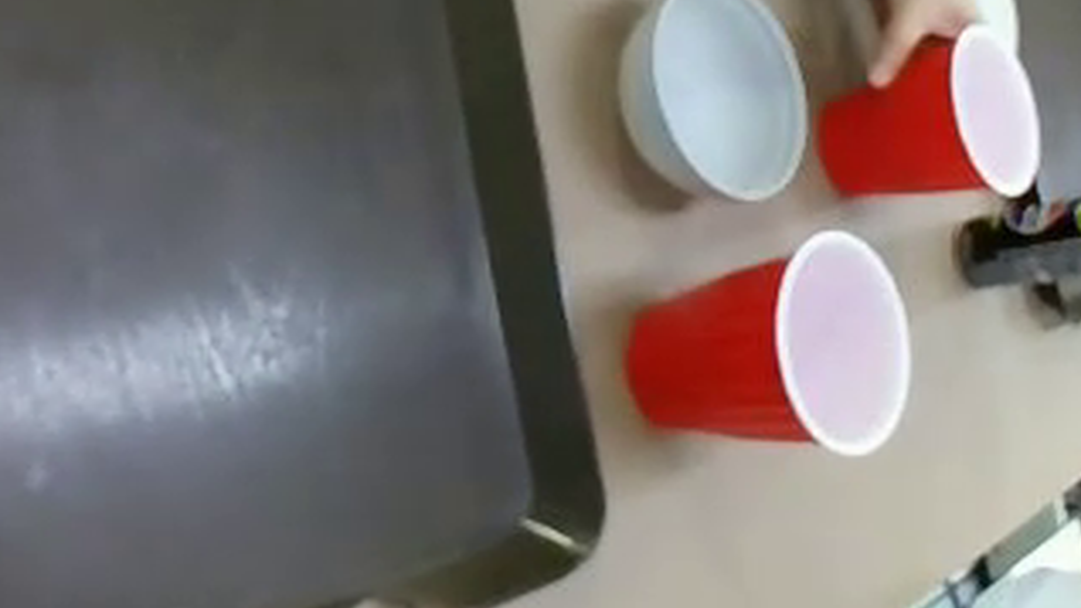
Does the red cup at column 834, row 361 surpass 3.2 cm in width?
Yes

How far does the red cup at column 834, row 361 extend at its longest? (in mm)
126 mm

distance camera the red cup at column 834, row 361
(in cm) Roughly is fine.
58 cm

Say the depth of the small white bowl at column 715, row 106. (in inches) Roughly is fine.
26 in

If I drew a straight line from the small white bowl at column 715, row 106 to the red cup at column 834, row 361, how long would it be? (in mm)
155 mm

